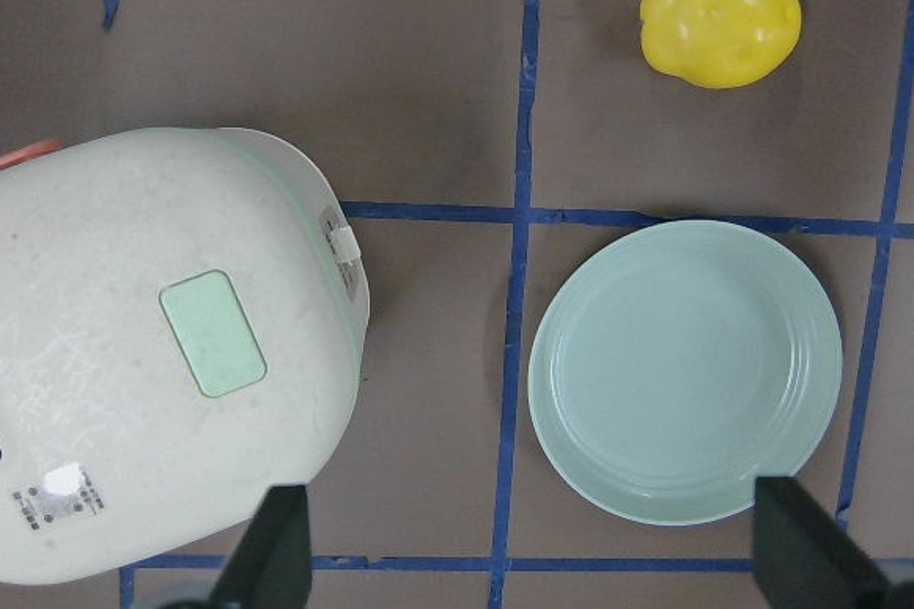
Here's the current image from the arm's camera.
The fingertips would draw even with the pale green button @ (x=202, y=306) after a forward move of 11 centimetres.
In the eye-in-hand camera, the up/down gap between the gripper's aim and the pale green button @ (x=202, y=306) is 2 centimetres up.
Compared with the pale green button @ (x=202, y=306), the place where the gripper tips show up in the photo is lower.
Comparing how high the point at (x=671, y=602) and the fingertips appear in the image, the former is lower.
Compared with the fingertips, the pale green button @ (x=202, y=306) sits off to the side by 11 centimetres to the left.
